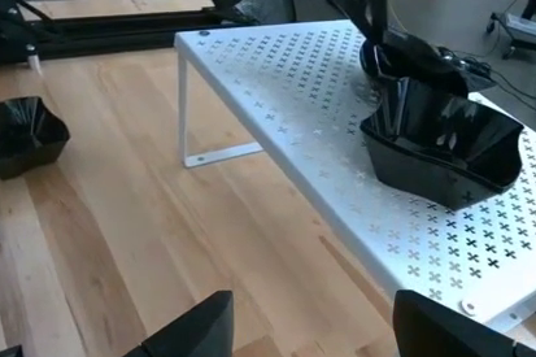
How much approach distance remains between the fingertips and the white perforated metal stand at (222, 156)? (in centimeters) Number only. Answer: 37.5
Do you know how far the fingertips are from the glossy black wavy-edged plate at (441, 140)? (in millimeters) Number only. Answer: 221
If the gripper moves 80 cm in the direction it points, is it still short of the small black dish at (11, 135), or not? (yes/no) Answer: No
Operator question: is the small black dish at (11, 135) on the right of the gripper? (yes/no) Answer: No
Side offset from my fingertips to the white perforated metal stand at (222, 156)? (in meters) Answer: 0.076 to the left
